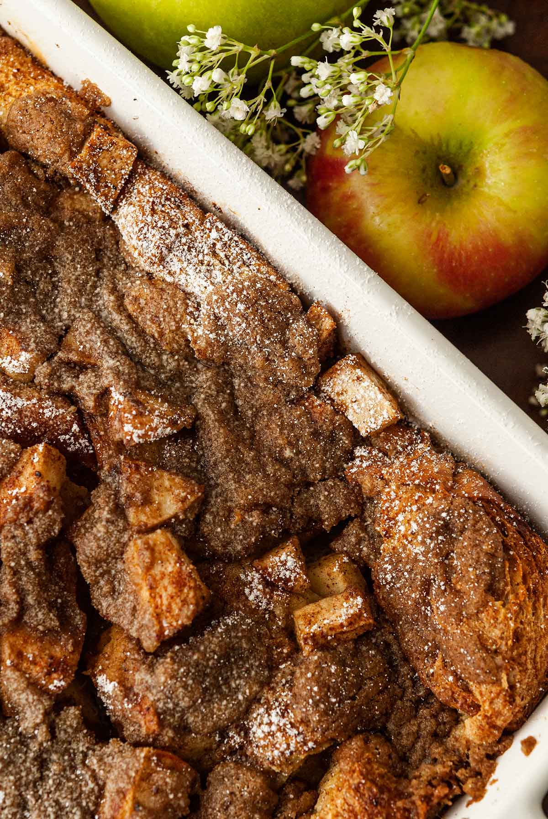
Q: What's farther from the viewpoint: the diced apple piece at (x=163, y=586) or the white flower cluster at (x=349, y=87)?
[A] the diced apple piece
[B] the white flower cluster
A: [B]
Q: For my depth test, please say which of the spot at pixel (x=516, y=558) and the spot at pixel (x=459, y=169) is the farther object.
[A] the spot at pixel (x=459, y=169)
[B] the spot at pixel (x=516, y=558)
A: [A]
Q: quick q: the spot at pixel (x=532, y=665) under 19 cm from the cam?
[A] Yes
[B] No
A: [B]
